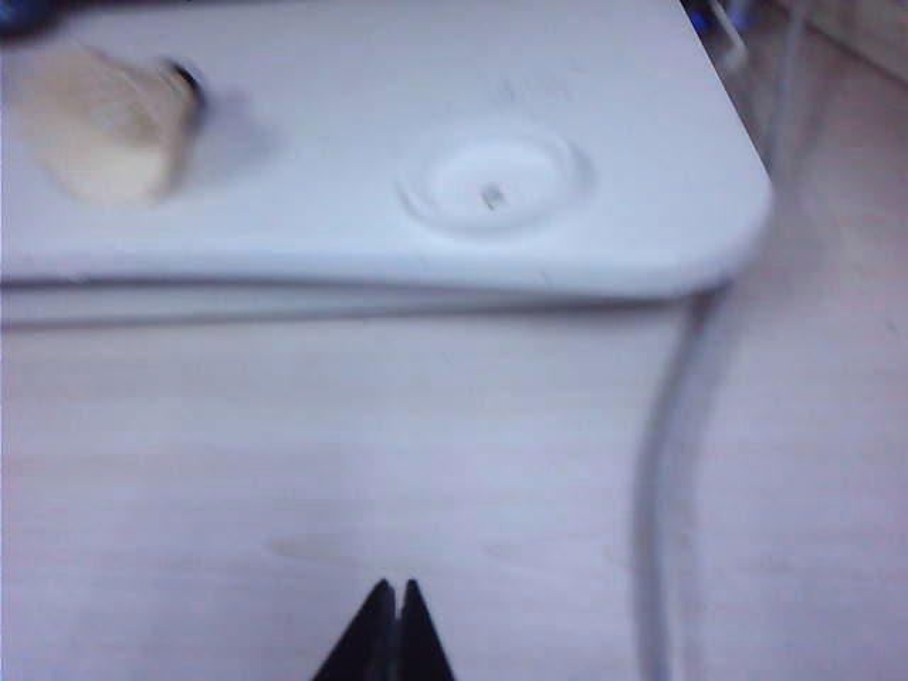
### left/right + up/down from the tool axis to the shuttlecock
15.3 cm to the left, then 1.2 cm up

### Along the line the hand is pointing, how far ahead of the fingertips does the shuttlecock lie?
roughly 22.6 cm

